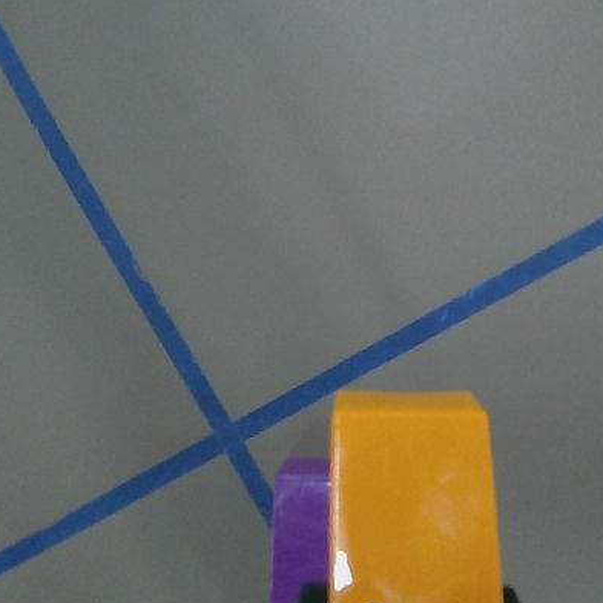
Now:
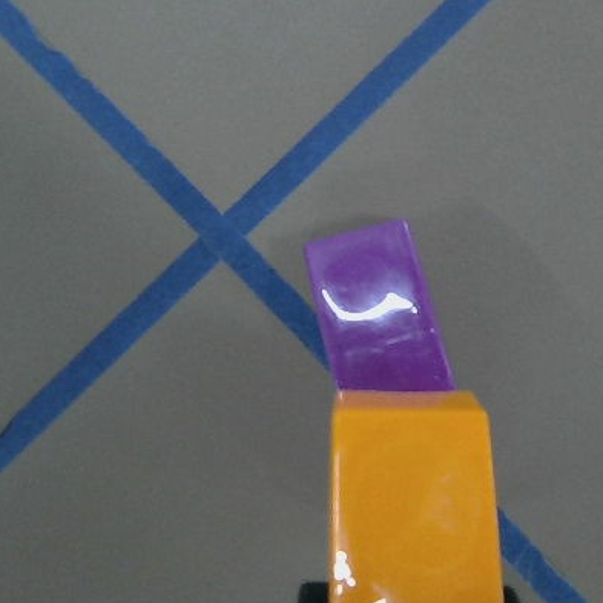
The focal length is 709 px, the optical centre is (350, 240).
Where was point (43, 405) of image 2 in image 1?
[86, 514]
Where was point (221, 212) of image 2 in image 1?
[232, 420]
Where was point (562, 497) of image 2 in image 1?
out of view
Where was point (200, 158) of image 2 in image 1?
[226, 380]
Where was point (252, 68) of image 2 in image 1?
[275, 328]
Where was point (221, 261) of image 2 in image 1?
[224, 454]
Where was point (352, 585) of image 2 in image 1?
moved
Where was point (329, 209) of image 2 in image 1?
[305, 439]
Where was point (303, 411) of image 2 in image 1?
[255, 570]
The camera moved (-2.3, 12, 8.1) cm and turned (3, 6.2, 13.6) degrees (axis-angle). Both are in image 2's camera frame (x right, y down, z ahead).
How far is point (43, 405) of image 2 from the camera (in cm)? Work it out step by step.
In image 1: (86, 514)
Lens distortion: small
Without the rotation = (86, 514) rotated by (-3, -6.2, -13.6) degrees = (71, 639)
Disparity in y = 639 - 405 = 234 px
Pixels from centre = 639 - 240 = 399 px
Depth = (focal length × move down - pixels from centre × move ahead) / disparity = (709 × 12 - 399 × 8.1) / 234 = (8508 - 3231.9) / 234 = 5276.1 / 234 = 22.5 cm
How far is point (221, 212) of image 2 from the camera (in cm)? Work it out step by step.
In image 1: (232, 420)
Lens distortion: small
Without the rotation = (232, 420) rotated by (-3, -6.2, -13.6) degrees = (202, 497)
Disparity in y = 497 - 212 = 285 px
Pixels from centre = 497 - 240 = 257 px
Depth = (focal length × move down - pixels from centre × move ahead) / disparity = (709 × 12 - 257 × 8.1) / 285 = (8508 - 2081.7) / 285 = 6426.3 / 285 = 22.5 cm
